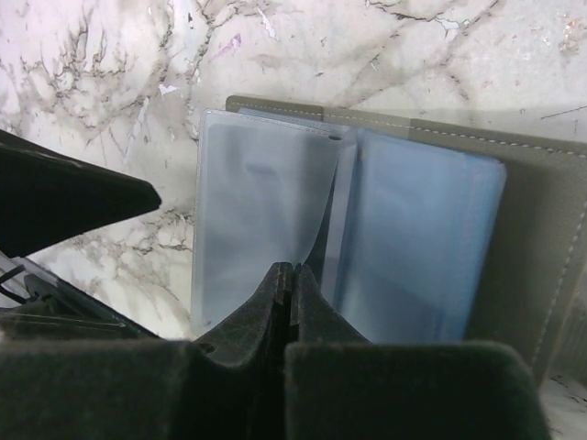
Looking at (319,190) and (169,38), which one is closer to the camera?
(319,190)

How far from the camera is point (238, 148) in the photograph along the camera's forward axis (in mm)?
158

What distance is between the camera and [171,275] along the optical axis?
0.273 meters

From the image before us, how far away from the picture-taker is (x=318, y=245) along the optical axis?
0.499 feet

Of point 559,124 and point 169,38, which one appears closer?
point 559,124

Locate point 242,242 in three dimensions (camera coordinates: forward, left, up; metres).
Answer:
(0.167, 0.021, -0.009)

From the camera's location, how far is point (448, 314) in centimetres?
12.5

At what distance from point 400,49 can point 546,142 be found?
0.187 ft

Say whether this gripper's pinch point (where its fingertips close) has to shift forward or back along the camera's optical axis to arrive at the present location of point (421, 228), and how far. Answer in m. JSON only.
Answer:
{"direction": "back", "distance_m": 0.022}

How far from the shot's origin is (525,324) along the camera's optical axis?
0.123 metres

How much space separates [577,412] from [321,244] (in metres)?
0.099

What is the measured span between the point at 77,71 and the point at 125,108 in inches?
2.93

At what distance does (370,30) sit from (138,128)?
0.177 m

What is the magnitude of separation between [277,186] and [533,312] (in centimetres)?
9.7

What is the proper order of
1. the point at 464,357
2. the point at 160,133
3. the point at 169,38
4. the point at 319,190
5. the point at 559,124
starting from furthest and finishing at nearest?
the point at 160,133, the point at 169,38, the point at 319,190, the point at 559,124, the point at 464,357

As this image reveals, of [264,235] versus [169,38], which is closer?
[264,235]

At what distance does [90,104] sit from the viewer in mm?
303

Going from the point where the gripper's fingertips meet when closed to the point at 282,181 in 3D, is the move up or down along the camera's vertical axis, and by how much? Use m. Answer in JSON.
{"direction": "up", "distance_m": 0.034}

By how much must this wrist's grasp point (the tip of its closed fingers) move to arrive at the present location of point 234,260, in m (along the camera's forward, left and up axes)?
(0.022, 0.026, 0.002)

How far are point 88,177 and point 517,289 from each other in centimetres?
16.7

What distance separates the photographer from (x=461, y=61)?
0.124m

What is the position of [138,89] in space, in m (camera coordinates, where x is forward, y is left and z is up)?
(0.254, 0.097, 0.082)

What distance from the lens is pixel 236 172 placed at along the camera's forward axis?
6.30 inches

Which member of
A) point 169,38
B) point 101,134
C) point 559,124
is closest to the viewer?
point 559,124

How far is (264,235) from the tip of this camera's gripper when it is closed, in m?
0.022

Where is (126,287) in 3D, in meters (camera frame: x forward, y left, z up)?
(0.325, 0.135, -0.055)

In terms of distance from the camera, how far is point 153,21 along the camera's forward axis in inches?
9.02
